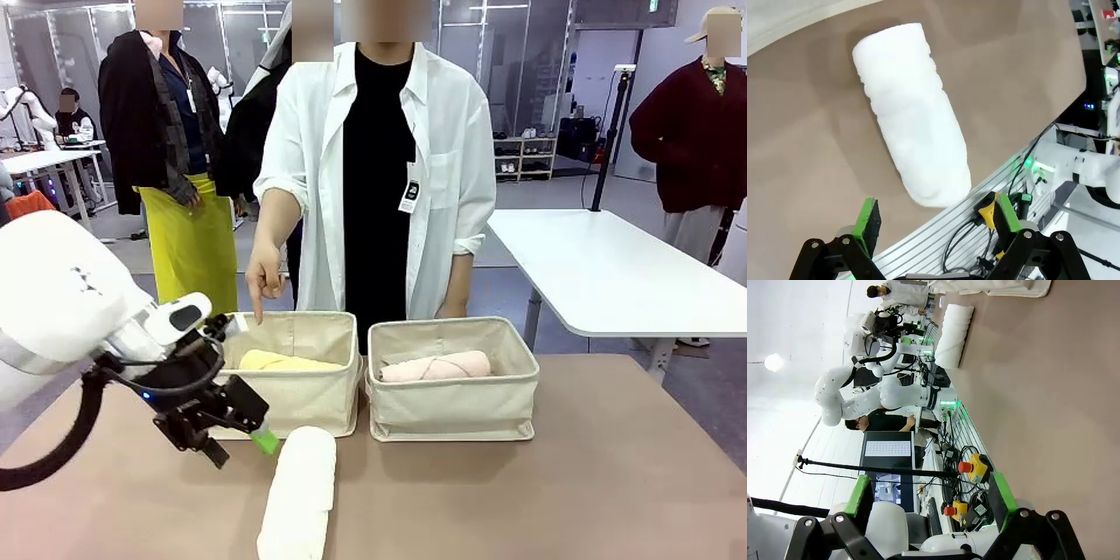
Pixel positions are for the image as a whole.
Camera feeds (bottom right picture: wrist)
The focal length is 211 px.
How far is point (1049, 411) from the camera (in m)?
0.26
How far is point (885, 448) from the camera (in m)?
1.45
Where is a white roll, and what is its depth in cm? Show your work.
Location: (954, 328)
Edge pixels: (941, 333), (965, 339)
Size in the image = √((965 - 941)² + (339 - 333)²) = 25 px
Actual size ≈ 7.5 cm
Depth = focal length × actual size / size in the image = 211 × 7.5 / 25 = 63.3 cm
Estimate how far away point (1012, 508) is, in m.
0.11
